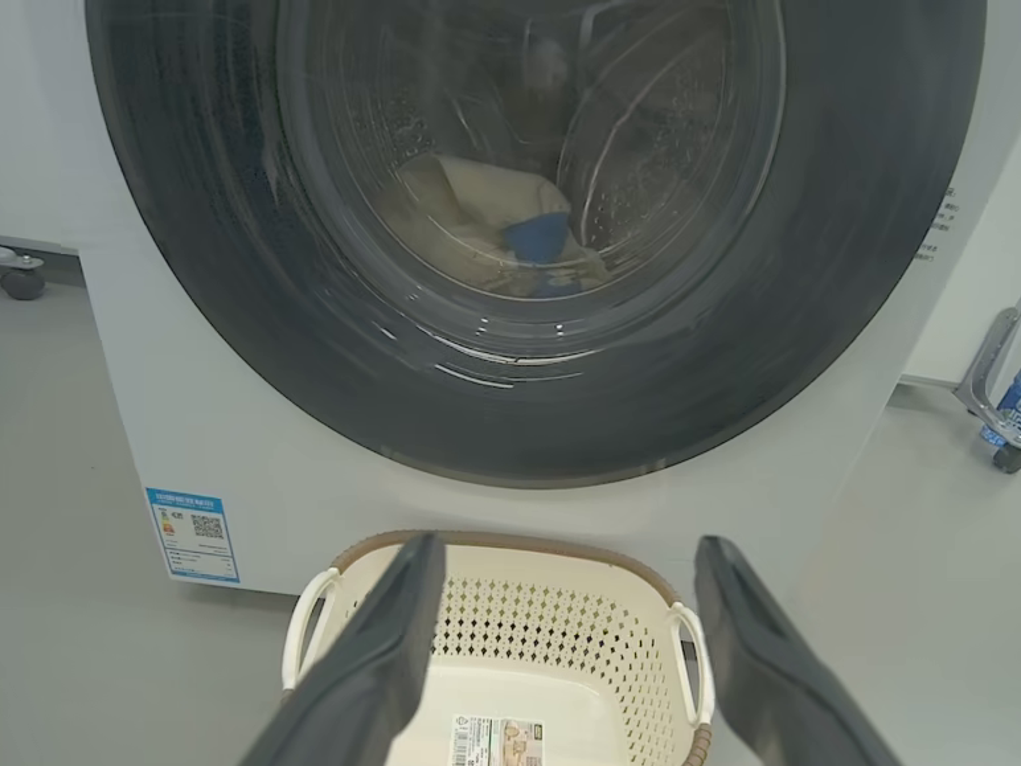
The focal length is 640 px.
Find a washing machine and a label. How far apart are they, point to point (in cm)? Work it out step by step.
Washing machine: pixel (519, 246), depth ~ 55.5 cm
Label: pixel (495, 742), depth ~ 54.8 cm
Gap across the image ~ 42.8 cm
Depth gap = 55.5 - 54.8 = 0.7 cm
Total distance = sqrt(gap across the image**2 + depth gap**2) = sqrt(42.8**2 + 0.7**2) = 42.8 cm
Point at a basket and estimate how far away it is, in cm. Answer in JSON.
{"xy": [560, 659], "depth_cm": 61.2}
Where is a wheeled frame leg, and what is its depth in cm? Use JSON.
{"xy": [1012, 454], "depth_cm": 110.9}
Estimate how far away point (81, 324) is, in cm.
102.7
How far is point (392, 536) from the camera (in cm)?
53.9
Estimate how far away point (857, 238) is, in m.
0.376
